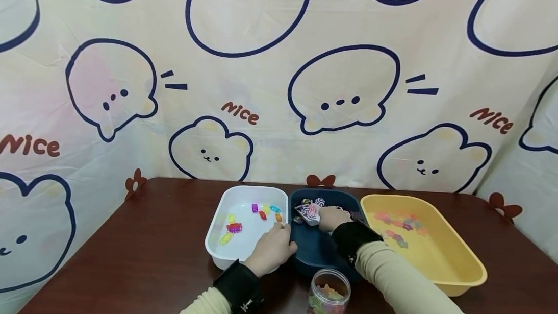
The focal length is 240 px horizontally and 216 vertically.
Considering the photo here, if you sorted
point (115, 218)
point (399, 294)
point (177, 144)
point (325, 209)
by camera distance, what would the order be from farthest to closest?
point (177, 144)
point (115, 218)
point (325, 209)
point (399, 294)

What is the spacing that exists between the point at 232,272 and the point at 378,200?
442 mm

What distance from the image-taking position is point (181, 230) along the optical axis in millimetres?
575

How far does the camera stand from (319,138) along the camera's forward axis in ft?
2.417

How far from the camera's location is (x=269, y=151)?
0.747 m

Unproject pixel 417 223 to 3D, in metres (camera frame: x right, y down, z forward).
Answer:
(0.331, 0.178, 0.621)

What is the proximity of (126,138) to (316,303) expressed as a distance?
0.630m

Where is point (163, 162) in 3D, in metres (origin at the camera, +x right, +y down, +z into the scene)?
(-0.371, 0.019, 0.749)

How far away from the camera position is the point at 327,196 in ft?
2.122

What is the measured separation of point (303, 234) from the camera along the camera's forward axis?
584 mm

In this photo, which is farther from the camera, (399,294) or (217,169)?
(217,169)

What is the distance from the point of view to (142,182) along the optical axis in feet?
2.437

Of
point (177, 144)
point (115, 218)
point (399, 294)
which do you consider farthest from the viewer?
point (177, 144)

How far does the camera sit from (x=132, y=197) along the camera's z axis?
0.690 meters

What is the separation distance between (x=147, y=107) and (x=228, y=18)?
1.119ft

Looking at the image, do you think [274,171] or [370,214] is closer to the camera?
[370,214]

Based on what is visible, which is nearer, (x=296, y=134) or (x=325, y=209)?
(x=325, y=209)

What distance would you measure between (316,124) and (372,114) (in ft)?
0.486

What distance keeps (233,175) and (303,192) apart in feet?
0.809

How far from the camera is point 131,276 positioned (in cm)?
45.3

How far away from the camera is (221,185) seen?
79.8cm

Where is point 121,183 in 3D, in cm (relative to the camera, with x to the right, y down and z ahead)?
(-44.1, 8.1, 63.6)

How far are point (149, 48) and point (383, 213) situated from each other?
758 millimetres
